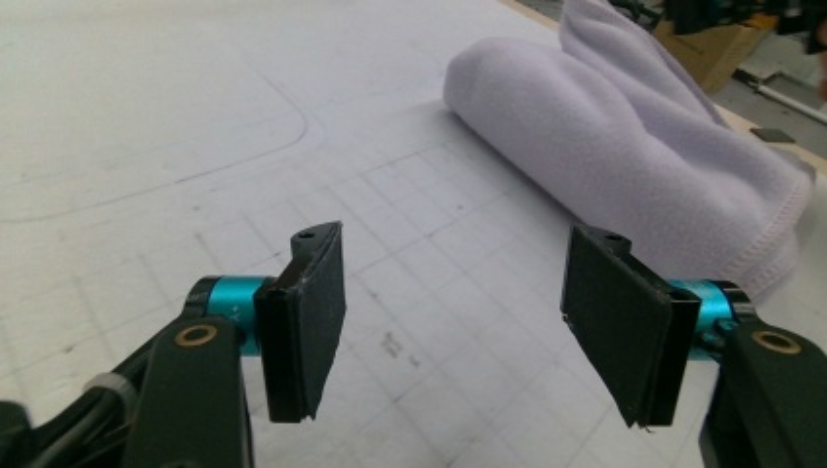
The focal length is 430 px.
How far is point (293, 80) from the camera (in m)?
0.255
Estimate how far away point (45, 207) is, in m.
0.154
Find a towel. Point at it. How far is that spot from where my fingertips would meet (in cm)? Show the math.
Where the fingertips would meet: at (450, 261), depth ~ 11.4 cm
Towel: at (634, 147), depth ~ 18.9 cm
Ahead = object depth - fingertip depth = 18.9 - 11.4 = 7.5 cm
Right of the fingertips ~ 8.9 cm
Down from the fingertips ~ -4.6 cm
Total distance = sqrt(ahead**2 + right**2 + down**2) = sqrt(7.5**2 + 8.9**2 + (-4.6)**2) = 12.5 cm
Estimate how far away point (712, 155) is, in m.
0.192
